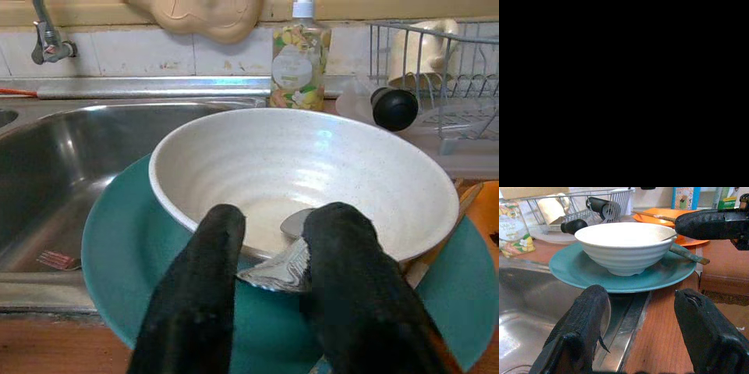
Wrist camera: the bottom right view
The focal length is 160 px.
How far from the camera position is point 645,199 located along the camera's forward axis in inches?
29.77

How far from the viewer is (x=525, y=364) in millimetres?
322

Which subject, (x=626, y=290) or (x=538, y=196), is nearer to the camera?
(x=626, y=290)

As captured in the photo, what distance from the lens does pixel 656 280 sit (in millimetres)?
235

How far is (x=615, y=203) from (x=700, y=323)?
58.6 cm

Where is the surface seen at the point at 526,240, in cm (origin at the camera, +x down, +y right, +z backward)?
(-10.4, -25.3, -40.2)

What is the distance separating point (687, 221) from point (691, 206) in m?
0.49

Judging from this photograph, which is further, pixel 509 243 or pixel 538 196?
pixel 538 196

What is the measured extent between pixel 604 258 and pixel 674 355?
5.35 inches

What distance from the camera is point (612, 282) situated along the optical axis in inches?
9.18

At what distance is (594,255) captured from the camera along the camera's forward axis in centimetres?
20.7

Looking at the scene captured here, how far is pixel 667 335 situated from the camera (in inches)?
6.74

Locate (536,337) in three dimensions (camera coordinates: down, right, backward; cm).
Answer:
(13.1, -20.8, -36.8)

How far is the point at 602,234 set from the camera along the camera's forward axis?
11.82 inches

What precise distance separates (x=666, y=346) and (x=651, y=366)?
0.090 ft

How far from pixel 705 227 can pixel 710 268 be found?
0.14 metres

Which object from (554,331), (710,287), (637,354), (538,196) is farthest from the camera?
(538,196)

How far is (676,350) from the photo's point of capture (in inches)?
6.16

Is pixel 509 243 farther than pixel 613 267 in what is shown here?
Yes

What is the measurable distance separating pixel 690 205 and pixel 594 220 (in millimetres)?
362

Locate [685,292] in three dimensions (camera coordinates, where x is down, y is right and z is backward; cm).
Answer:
(0.6, 3.4, -8.9)

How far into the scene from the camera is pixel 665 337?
0.555 ft

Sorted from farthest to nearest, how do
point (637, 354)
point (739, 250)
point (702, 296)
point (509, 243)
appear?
point (509, 243)
point (739, 250)
point (637, 354)
point (702, 296)
